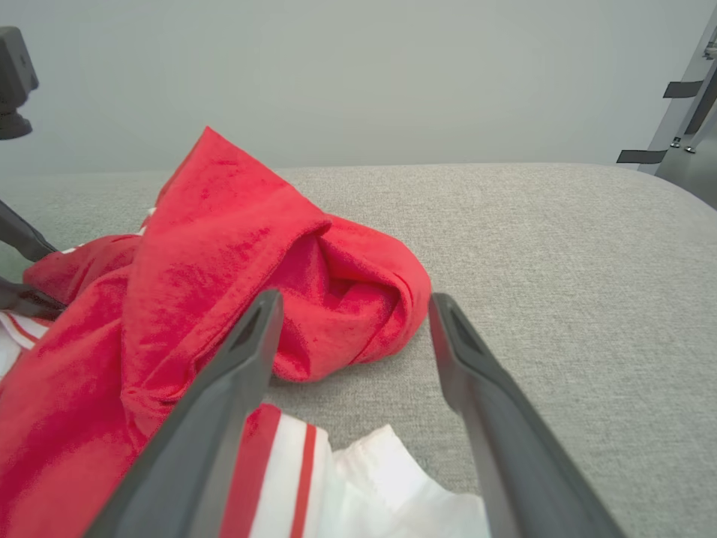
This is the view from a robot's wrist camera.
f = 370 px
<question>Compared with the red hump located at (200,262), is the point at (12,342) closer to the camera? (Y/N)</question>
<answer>N</answer>
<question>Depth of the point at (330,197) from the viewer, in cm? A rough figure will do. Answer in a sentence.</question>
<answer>In this image, the depth of the point at (330,197) is roughly 30 centimeters.</answer>
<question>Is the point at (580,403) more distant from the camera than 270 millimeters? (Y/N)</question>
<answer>N</answer>
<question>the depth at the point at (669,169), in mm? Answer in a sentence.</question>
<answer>The distance between the lens and the point at (669,169) is 1195 millimeters.</answer>
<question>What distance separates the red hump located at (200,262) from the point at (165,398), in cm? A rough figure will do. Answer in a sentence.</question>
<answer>A straight line from the red hump located at (200,262) to the point at (165,398) would be 5 centimeters long.</answer>
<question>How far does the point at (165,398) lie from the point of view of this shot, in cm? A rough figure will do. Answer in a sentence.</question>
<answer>From the viewpoint of this photo, the point at (165,398) is 12 centimeters away.</answer>
